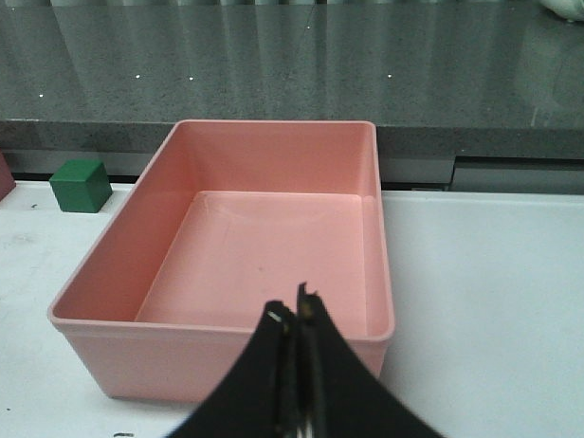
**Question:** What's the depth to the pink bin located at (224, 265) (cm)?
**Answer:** About 50.2 centimeters.

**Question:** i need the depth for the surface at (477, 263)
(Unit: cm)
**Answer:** About 50.0 centimeters.

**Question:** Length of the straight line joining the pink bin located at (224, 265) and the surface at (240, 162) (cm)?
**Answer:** About 14.7 centimeters.

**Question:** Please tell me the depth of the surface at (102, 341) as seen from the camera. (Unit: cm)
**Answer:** About 33.3 centimeters.

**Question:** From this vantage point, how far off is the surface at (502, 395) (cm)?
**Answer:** About 38.1 centimeters.

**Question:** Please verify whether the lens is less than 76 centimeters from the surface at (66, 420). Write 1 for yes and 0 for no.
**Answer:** 1

